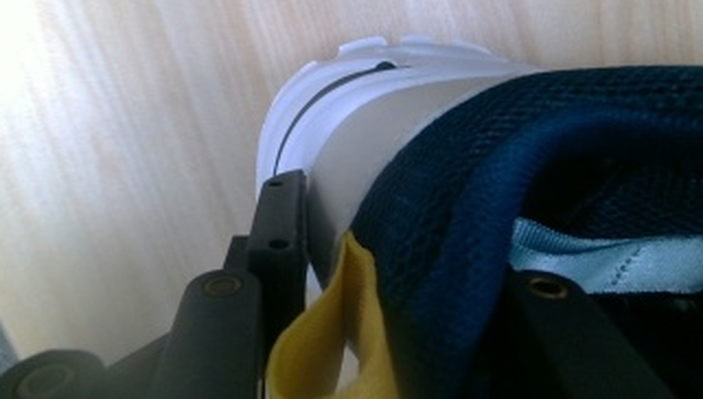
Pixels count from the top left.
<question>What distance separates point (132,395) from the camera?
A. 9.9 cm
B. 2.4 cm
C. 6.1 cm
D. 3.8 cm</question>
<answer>C</answer>
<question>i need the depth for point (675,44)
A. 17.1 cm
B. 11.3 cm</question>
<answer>A</answer>
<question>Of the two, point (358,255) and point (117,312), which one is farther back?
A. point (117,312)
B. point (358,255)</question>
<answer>A</answer>
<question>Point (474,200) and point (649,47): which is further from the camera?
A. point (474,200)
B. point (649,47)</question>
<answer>B</answer>
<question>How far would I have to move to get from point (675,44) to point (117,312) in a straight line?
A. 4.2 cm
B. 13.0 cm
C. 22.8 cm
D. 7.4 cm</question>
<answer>C</answer>
